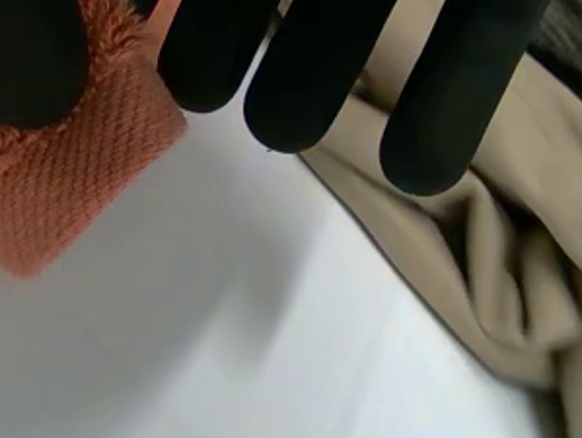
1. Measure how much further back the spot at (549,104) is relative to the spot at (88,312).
It's 0.069 meters farther away.
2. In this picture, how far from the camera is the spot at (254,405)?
0.155 meters from the camera.
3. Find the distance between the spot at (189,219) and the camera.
0.169 meters, roughly.
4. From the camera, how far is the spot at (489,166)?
The camera is 0.201 meters from the spot at (489,166).
